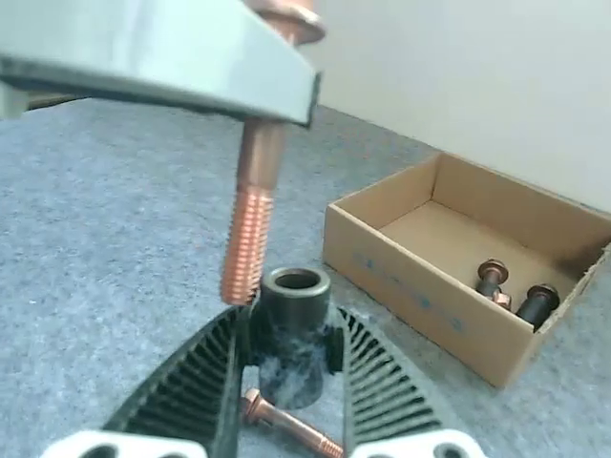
> Tell me the distance from the viewpoint to pixel (523, 80).
16.6 inches
> How much more depth does pixel (455, 110) have than the black sleeve at (291, 334)?
14.7 inches
> Can you tell how far pixel (2, 194) is from the camera?
15.1 inches
> What is the distance between pixel (280, 126) and the black sleeve at (291, 334), measured point to point?
2.0 inches
> Quick one: depth of pixel (500, 414)?
9.1 inches
